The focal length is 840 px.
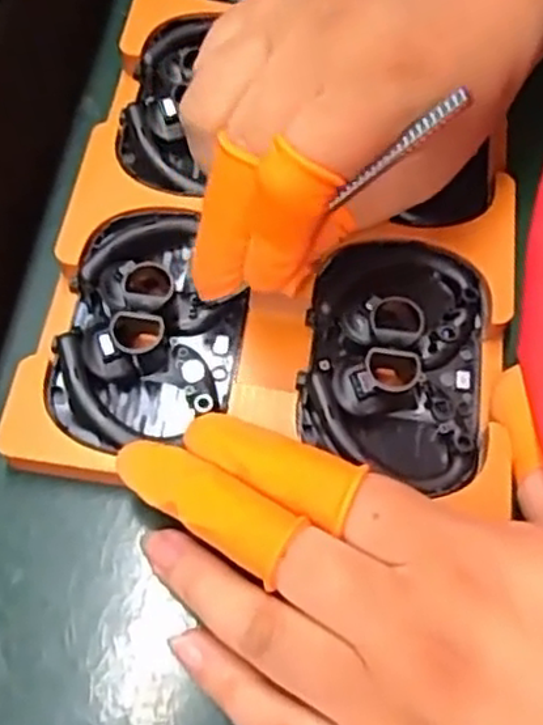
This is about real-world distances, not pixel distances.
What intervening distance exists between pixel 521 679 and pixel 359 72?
155mm

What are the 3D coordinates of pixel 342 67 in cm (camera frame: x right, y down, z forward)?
(1.9, -7.8, 21.8)

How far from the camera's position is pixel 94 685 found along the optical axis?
242 mm

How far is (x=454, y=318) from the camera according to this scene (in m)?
0.283

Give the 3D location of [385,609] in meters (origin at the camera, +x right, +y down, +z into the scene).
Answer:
(0.028, 0.061, 0.213)

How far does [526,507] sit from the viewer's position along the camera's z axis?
253mm

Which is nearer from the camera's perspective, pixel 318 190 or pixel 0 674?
pixel 318 190

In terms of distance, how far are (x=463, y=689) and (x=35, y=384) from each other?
0.495 ft

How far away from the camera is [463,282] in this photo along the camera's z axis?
0.283 m

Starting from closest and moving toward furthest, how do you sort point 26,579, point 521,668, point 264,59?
point 521,668, point 264,59, point 26,579

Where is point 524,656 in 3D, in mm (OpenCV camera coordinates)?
(60, 69, 206)

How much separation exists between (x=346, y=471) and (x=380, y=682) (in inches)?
2.08

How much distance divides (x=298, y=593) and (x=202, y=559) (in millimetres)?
35

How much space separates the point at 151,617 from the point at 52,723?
38mm

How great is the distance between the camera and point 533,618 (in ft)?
0.688

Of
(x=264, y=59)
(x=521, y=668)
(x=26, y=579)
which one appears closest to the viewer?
(x=521, y=668)

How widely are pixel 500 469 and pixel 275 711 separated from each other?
9.5cm

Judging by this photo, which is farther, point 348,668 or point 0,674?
point 0,674

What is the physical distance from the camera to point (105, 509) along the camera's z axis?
0.261 meters

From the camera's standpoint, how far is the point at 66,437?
258 millimetres

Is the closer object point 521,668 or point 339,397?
point 521,668

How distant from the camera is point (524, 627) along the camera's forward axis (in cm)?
20.9

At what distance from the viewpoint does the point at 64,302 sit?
287mm
